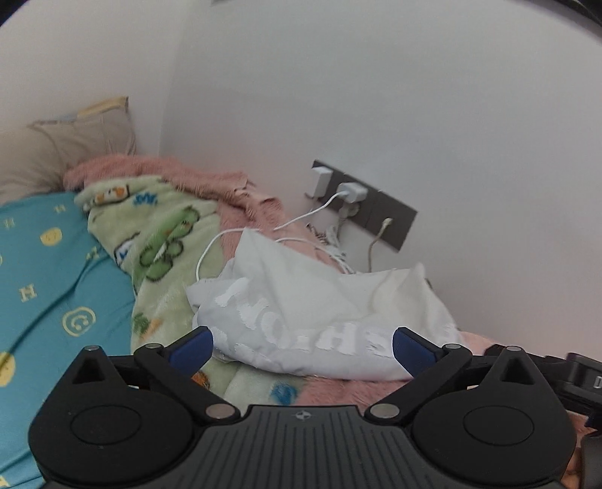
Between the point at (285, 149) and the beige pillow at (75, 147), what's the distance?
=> 79.8 centimeters
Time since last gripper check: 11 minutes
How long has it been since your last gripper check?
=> It has been 11 minutes since my last gripper check.
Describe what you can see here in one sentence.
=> A crumpled white garment lies on blankets on a bed beside a pale wall with a power outlet strip, with my black gripper in the foreground.
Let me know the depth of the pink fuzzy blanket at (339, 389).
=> 23.8 centimeters
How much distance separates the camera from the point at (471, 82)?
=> 34.0 centimeters
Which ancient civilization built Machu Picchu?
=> The Inca
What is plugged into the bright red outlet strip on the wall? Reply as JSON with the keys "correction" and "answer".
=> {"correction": "The outlet strip is dark grey, not bright red.", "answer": "White plugs or adapters with cables"}
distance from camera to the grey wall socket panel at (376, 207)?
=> 54.1 centimeters
